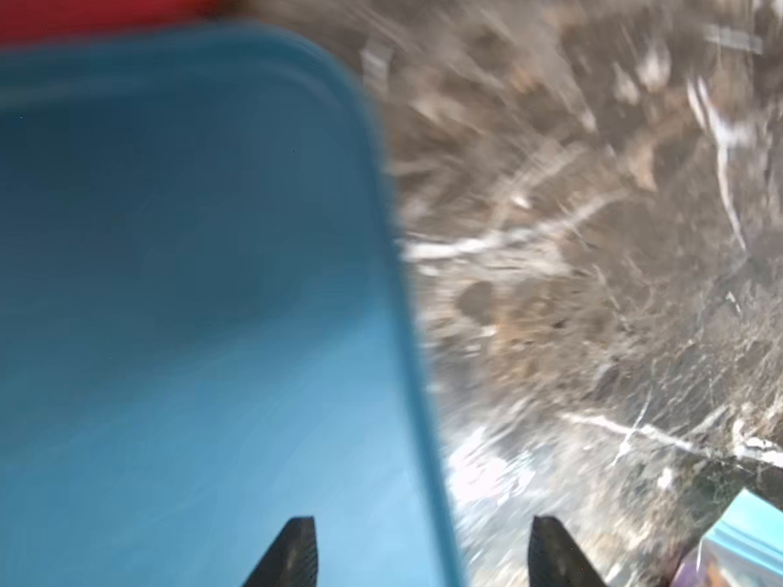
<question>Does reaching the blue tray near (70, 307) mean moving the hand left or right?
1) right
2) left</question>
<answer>2</answer>
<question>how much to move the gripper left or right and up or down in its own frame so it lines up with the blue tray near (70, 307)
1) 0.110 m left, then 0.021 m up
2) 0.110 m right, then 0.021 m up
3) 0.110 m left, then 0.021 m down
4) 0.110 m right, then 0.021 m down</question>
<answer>1</answer>
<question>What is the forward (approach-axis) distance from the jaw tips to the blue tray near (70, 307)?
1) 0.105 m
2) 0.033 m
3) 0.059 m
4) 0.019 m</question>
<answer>3</answer>
